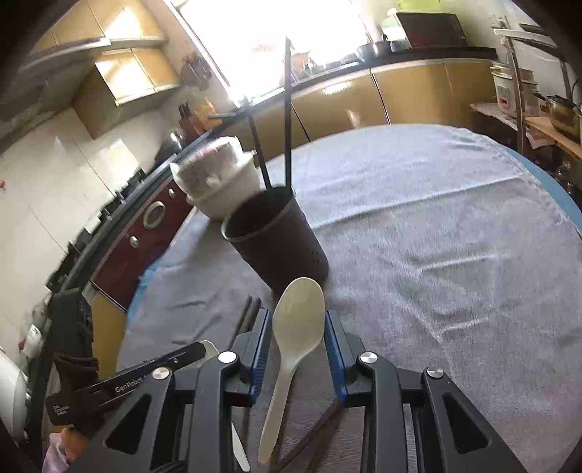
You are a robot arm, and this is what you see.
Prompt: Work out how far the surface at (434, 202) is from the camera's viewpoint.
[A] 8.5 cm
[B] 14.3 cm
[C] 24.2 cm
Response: C

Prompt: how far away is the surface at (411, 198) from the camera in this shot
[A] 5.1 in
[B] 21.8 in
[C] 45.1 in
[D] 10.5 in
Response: D

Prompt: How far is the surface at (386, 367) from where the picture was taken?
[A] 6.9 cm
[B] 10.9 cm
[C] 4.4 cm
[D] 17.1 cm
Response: A

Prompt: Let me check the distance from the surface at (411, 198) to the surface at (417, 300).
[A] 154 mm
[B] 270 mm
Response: A

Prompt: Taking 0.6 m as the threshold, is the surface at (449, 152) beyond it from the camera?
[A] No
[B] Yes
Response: A

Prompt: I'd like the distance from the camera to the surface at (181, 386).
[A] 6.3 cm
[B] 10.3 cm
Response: A

